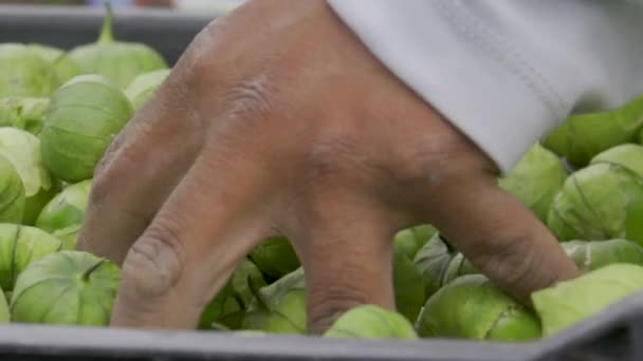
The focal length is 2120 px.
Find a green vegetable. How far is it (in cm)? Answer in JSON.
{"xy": [476, 312], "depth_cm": 79.5}
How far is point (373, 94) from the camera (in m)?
0.77
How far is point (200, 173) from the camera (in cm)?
76.9
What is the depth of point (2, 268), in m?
0.85
